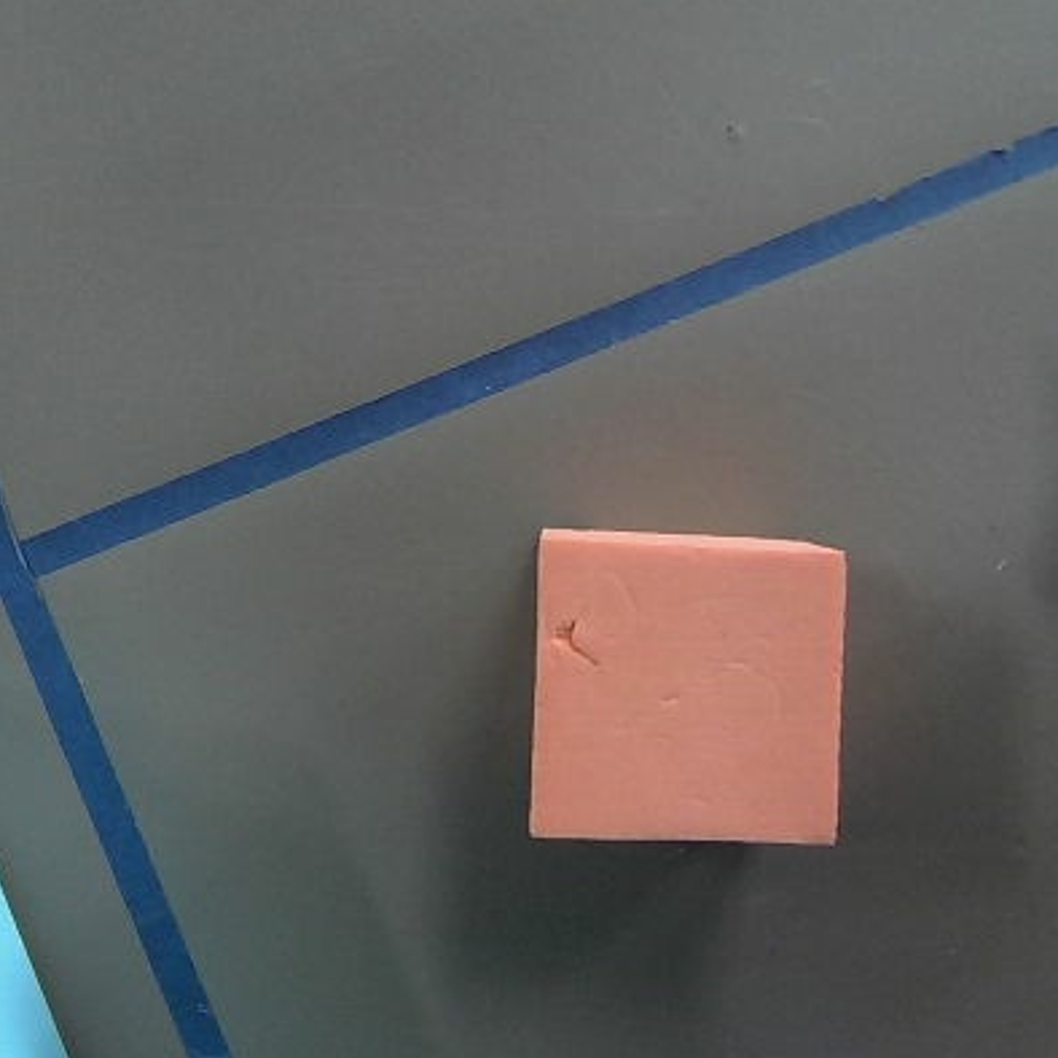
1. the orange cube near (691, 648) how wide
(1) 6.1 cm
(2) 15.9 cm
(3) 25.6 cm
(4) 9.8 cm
(1)
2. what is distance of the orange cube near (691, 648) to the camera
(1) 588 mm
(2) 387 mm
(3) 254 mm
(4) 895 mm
(3)
